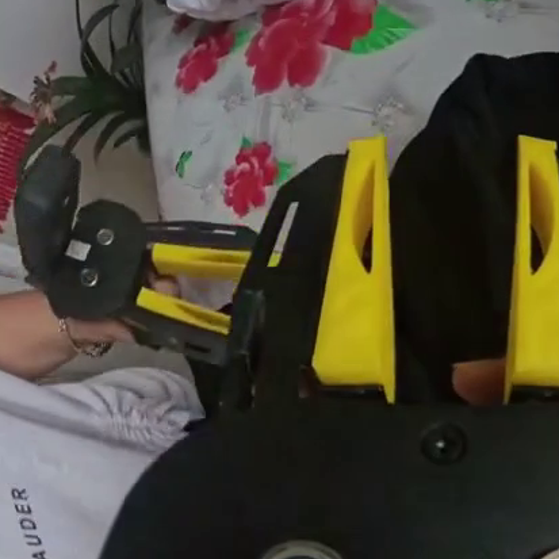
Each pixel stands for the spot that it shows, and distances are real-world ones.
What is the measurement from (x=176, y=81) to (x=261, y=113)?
264 mm

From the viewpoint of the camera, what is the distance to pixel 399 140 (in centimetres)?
30.2

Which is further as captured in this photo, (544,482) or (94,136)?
(94,136)

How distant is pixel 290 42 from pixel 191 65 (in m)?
0.234

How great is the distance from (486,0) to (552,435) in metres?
0.375

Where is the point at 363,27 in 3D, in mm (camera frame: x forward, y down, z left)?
(343, -267, -76)

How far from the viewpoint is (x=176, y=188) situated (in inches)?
20.81

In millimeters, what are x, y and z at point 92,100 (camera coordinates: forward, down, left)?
(1133, -505, 648)

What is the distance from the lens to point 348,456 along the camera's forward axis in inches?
2.15

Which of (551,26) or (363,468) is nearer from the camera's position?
(363,468)

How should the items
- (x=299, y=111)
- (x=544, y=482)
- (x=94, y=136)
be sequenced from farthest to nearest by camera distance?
(x=94, y=136) → (x=299, y=111) → (x=544, y=482)

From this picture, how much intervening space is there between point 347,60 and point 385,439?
0.394 metres

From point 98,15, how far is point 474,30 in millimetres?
1002

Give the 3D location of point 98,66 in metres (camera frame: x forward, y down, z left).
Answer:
(1.054, -0.583, 0.617)

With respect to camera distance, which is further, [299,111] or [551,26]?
[299,111]

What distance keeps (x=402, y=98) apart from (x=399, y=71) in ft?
0.106

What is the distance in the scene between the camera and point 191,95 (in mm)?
556

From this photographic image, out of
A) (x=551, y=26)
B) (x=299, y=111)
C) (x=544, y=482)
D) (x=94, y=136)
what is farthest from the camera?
(x=94, y=136)

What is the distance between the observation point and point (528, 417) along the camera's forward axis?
1.87 inches

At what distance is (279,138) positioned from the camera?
0.409 metres

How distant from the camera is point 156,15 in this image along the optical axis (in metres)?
0.763

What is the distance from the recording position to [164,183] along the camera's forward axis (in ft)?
1.823

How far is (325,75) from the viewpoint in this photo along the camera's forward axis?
0.372 metres
